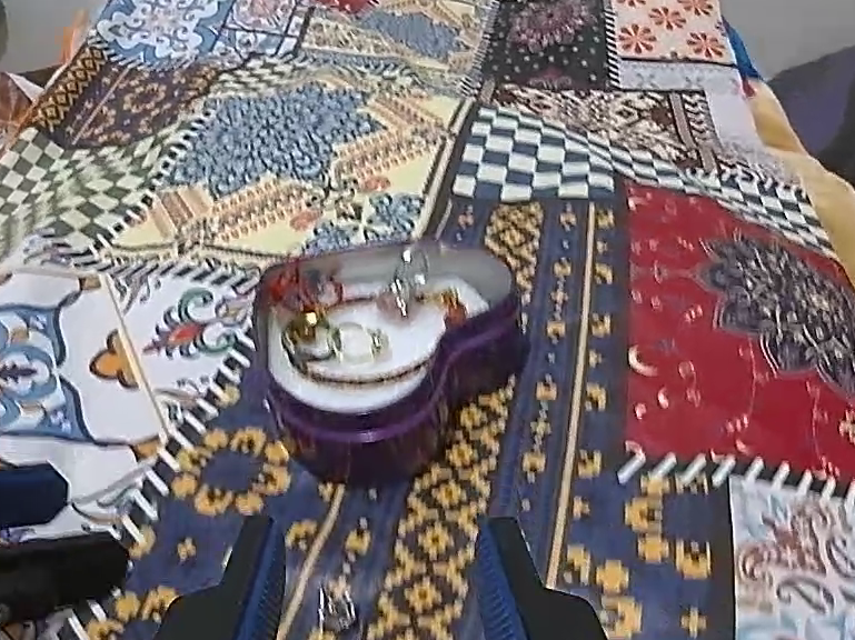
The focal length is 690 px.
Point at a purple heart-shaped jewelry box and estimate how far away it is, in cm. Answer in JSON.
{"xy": [370, 445], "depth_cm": 20.9}
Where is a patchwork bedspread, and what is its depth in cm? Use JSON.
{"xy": [716, 450], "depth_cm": 20.5}
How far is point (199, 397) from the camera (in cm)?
26.8
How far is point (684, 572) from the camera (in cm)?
17.3
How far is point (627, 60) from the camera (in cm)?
61.5
